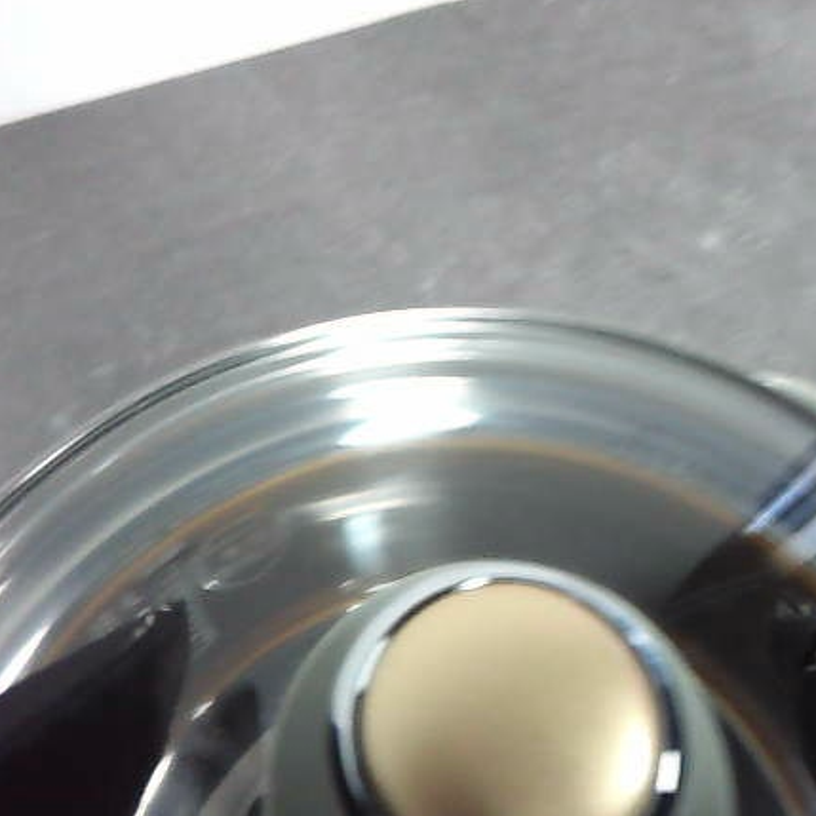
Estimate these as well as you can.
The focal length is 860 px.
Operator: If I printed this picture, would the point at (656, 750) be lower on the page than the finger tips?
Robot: yes
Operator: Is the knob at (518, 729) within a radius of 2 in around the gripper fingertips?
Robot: yes
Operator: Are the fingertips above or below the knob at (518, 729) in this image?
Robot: above
